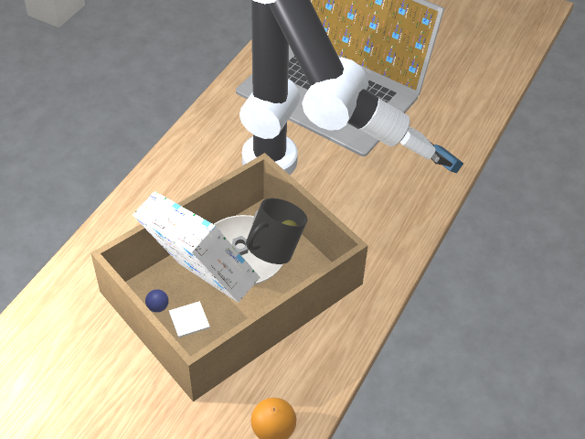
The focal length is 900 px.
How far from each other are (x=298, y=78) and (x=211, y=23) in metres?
1.38

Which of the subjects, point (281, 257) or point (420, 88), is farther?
point (420, 88)

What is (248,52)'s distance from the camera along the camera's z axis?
217.2 cm

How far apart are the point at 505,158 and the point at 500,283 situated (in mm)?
516

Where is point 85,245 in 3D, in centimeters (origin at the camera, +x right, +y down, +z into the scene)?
(-40.8, 5.1, 178.2)

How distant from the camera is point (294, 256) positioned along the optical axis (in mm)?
1773

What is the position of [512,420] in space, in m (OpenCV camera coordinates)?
(0.571, 0.522, 2.350)

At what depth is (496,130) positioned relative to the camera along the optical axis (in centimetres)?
201.9

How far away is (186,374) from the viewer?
151.4 cm

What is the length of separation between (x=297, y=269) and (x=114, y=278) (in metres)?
0.36

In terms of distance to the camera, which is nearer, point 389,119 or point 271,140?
point 389,119

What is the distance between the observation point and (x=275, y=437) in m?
1.48

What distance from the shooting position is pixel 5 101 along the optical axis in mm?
3078

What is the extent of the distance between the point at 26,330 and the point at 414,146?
30.86 inches

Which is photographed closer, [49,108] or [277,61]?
[277,61]

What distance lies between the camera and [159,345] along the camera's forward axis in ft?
5.11

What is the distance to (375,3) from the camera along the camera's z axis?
202.3 cm
